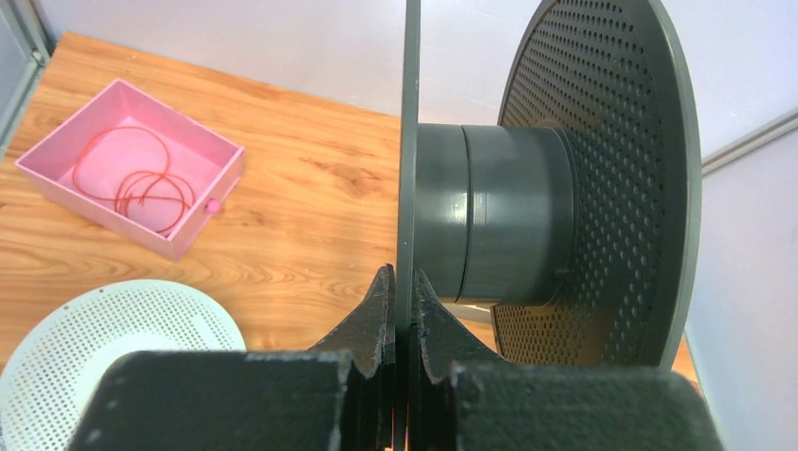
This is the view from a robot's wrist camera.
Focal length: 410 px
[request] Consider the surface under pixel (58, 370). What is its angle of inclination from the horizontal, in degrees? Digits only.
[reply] 2
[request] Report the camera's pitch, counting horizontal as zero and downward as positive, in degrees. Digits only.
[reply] 57
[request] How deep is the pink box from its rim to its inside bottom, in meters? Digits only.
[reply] 0.07
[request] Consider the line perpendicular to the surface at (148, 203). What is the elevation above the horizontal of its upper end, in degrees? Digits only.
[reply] 87
